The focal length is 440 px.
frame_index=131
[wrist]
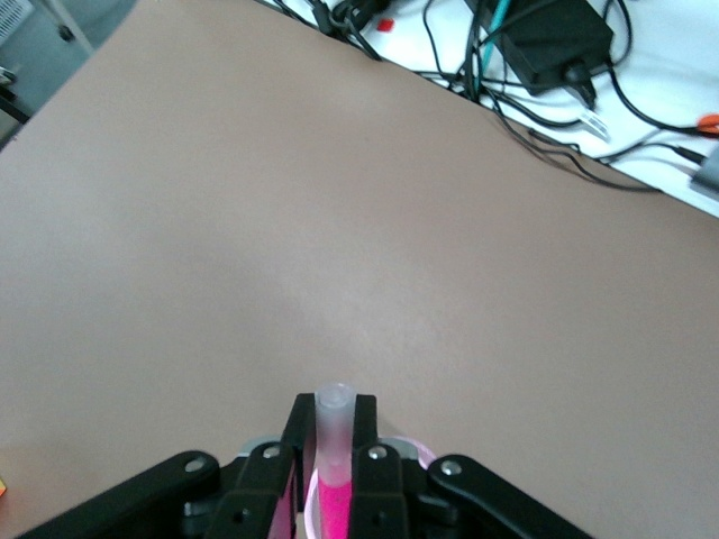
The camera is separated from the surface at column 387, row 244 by 17 inches.
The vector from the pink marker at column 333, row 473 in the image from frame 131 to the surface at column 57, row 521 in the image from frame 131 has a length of 3 inches.
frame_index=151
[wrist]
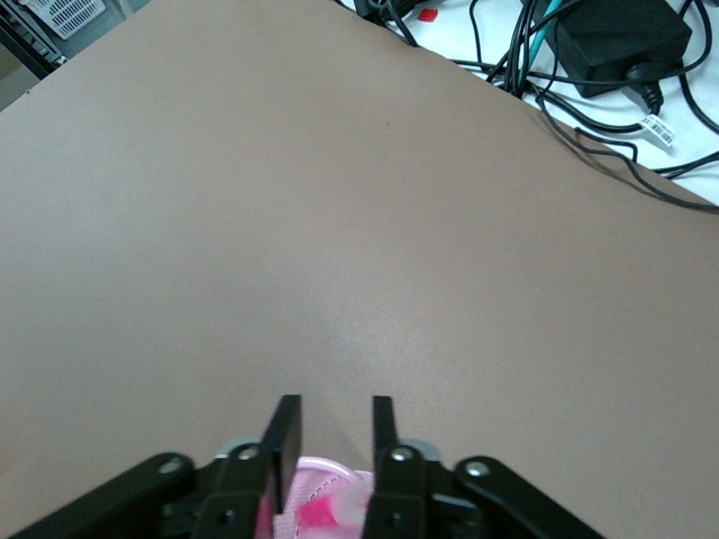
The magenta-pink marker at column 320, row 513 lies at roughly 9 inches from the camera.
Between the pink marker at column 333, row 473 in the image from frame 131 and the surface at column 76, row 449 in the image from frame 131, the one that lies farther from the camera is the surface at column 76, row 449 in the image from frame 131.
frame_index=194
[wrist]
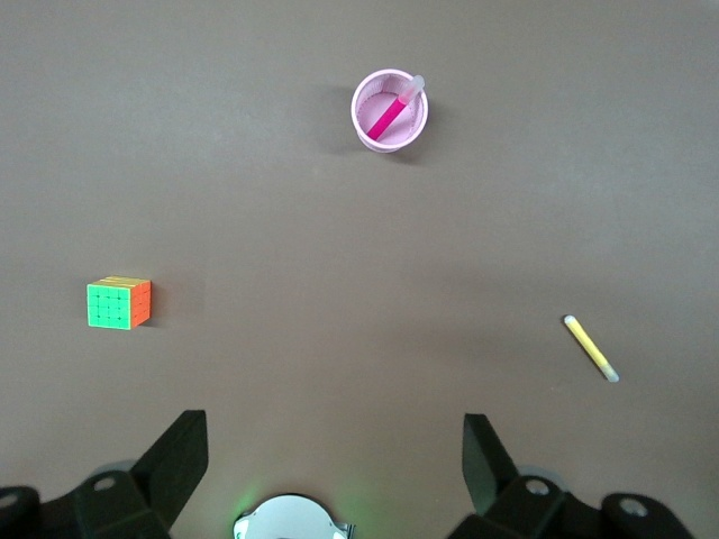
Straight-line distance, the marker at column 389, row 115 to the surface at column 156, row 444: 19 inches.
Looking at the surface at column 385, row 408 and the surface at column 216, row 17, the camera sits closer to the surface at column 216, row 17.
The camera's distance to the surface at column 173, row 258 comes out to 25 inches.
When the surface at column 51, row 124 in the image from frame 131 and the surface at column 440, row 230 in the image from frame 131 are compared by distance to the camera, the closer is the surface at column 440, row 230 in the image from frame 131.
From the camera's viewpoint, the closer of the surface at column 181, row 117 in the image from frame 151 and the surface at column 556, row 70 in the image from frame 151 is the surface at column 556, row 70 in the image from frame 151.
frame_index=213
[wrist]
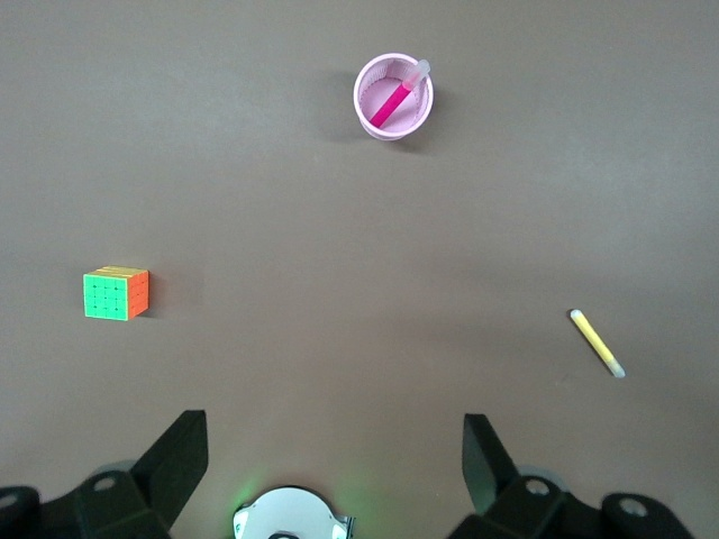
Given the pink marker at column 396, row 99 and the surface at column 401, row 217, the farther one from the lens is the surface at column 401, row 217.
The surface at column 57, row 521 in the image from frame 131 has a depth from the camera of 4 inches.
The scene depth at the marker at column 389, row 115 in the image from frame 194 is 21 inches.
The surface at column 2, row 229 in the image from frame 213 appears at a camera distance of 24 inches.
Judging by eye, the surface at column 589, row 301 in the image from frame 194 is 26 inches from the camera.
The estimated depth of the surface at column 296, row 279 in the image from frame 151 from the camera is 14 inches.
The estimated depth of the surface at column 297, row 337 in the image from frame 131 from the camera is 16 inches.
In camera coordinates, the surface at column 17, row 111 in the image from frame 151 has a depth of 23 inches.
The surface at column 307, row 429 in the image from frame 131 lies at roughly 5 inches from the camera.
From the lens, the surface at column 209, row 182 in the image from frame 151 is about 17 inches away.
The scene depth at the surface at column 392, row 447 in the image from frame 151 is 5 inches.
